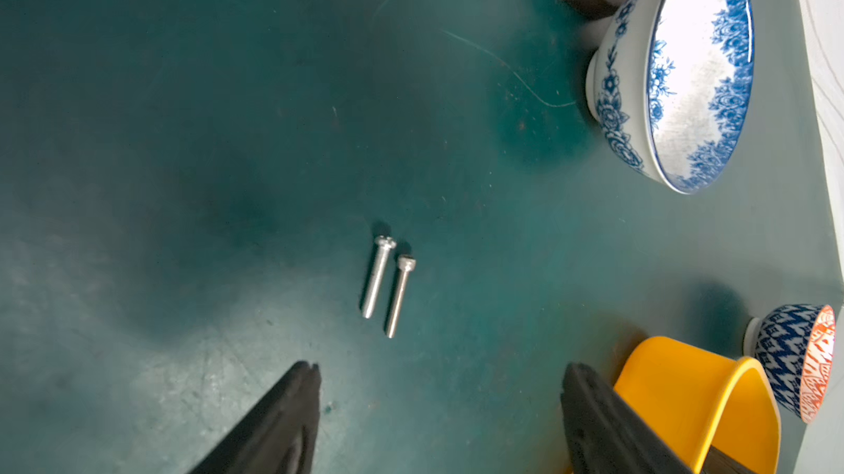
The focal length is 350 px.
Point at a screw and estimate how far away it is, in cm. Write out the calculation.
Location: (382, 242)
Edge pixels: (372, 314), (386, 236)
Size in pixels = √((386 - 372)² + (314 - 236)²) = 79 px
Actual size ≈ 3.2 cm
Depth = focal length × actual size / size in pixels = 350 × 3.2 / 79 = 14.2 cm
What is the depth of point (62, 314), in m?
0.101
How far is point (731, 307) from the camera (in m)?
0.366
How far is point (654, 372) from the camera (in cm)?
24.0
